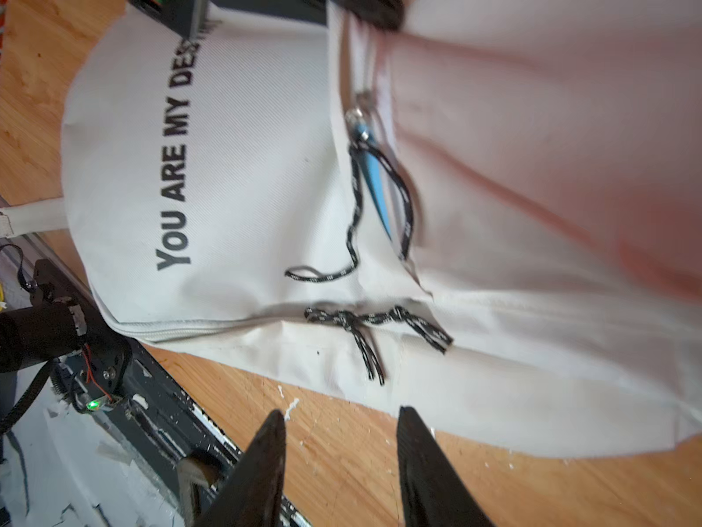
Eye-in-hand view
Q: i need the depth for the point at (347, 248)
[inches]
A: 6.7 inches.
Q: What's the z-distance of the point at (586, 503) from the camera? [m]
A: 0.187 meters.
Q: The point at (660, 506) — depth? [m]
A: 0.173 meters.
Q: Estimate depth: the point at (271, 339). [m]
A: 0.222 meters.
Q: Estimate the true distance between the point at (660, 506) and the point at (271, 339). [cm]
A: 25.1 centimeters.
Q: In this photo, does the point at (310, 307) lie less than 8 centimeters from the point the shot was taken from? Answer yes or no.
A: No.
